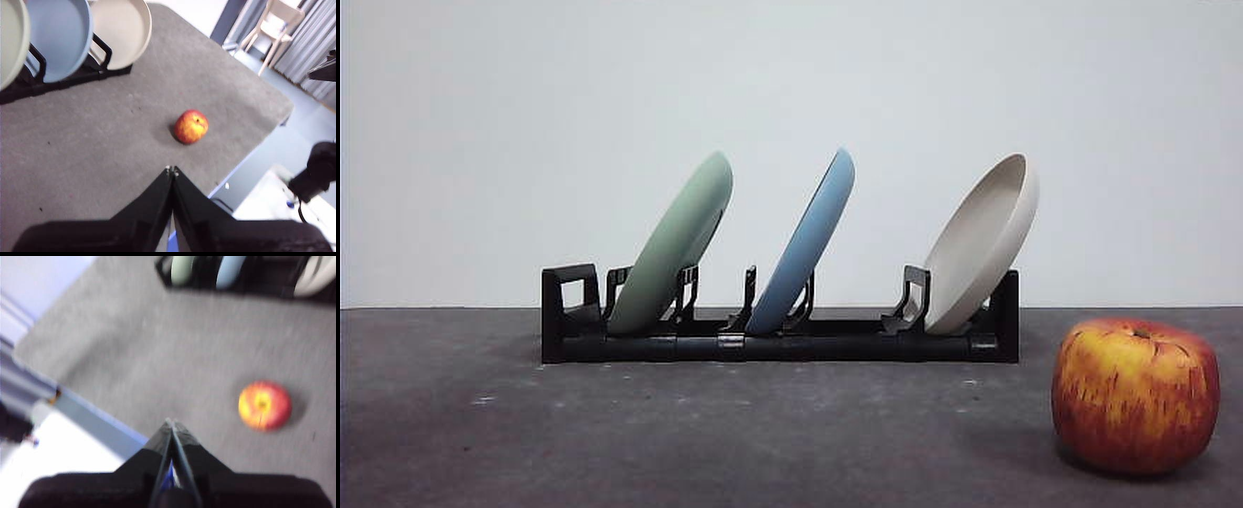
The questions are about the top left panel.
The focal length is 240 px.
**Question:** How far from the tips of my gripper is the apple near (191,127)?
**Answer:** About 38 centimetres.

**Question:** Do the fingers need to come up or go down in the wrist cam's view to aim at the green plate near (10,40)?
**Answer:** Up.

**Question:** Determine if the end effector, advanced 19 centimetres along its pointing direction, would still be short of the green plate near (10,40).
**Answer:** Yes.

